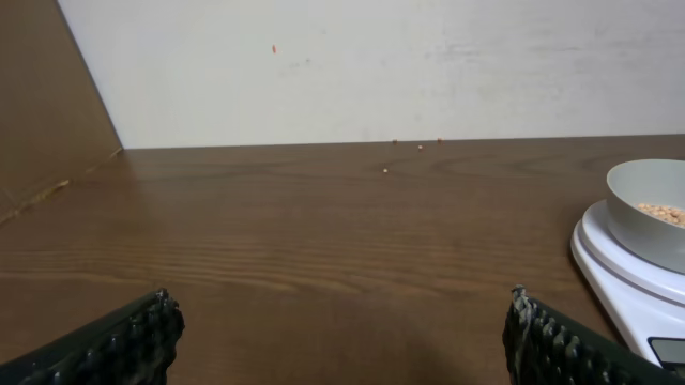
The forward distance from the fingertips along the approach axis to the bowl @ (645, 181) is 0.22 m.
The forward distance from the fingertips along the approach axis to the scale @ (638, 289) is 0.13 m.
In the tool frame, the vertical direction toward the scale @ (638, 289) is down.
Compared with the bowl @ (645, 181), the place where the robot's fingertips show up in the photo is lower.
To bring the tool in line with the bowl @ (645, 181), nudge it right.
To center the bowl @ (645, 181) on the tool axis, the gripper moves 0.28 m right and 0.06 m down.
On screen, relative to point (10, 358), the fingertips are higher.
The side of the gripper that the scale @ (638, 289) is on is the right.
